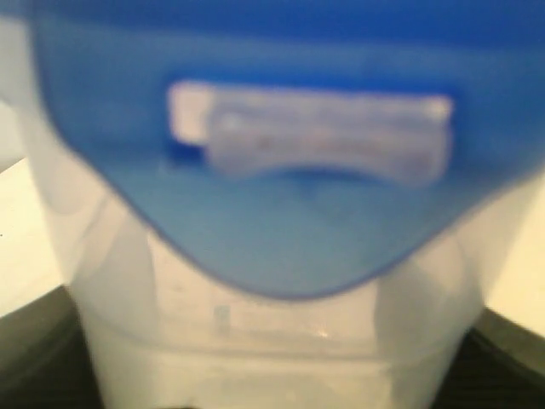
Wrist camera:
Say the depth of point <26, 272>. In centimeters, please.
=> 32.2
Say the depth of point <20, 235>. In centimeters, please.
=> 36.6
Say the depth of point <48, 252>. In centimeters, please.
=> 34.2
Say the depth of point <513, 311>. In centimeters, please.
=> 25.2
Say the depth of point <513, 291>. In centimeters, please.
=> 26.6
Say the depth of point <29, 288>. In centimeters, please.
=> 30.5
